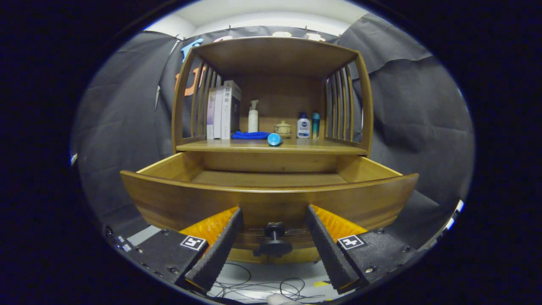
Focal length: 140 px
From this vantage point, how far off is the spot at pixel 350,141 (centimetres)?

Roughly 42 centimetres from the viewpoint.

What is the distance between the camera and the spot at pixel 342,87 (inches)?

17 inches from the camera.

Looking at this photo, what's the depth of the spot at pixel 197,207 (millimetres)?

Maybe 137 millimetres.

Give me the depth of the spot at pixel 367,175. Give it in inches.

Depth: 11 inches.

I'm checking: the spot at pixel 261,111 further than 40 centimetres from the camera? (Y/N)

Y

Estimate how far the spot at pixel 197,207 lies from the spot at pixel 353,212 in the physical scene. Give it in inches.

Roughly 8 inches.

